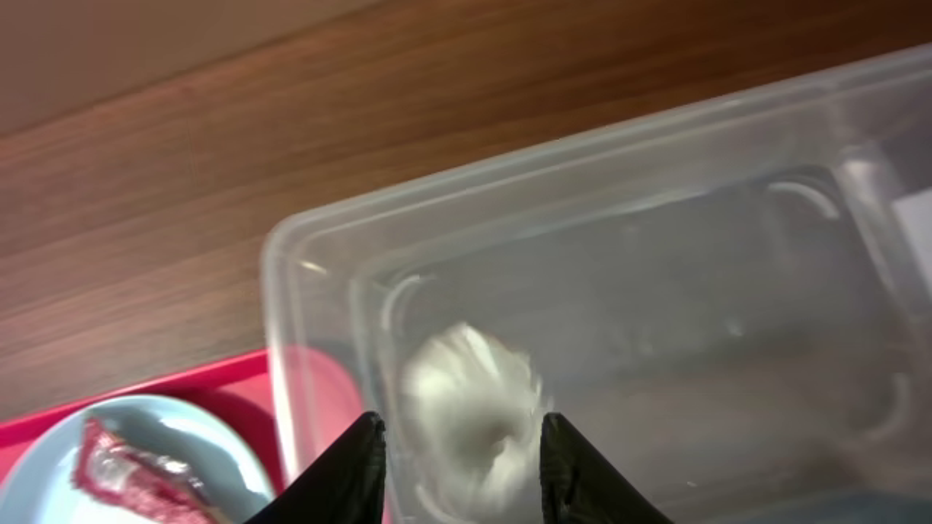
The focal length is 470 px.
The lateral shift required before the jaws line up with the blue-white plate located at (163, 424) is 0.178 m left.
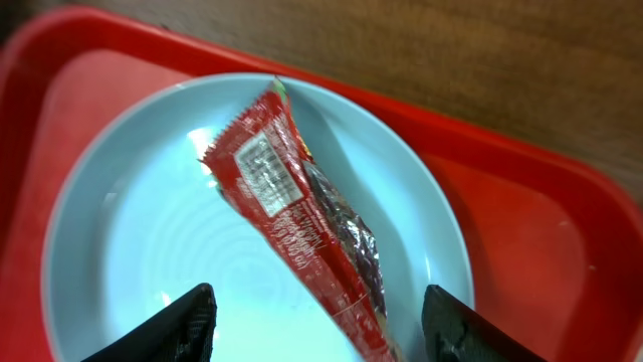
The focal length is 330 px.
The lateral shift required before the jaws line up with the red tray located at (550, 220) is 0.097 m right.
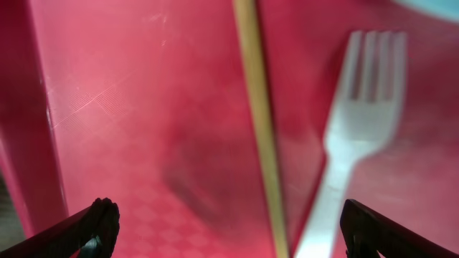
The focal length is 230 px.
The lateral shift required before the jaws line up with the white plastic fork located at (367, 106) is 0.058 m right.
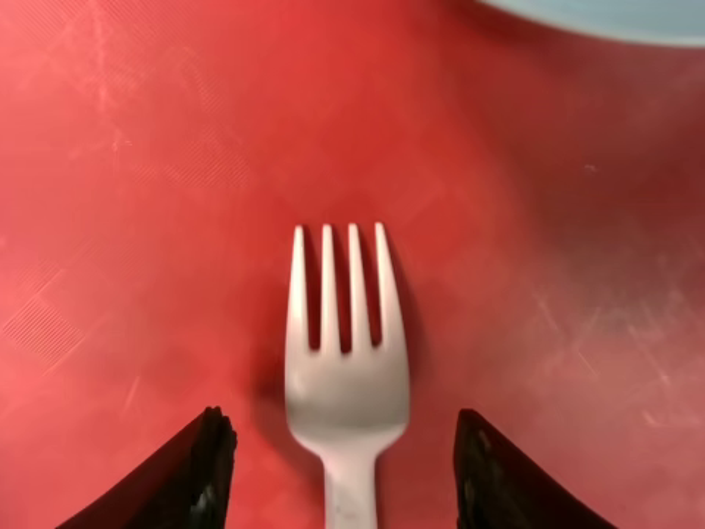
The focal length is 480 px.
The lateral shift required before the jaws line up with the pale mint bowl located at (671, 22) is 0.057 m right.
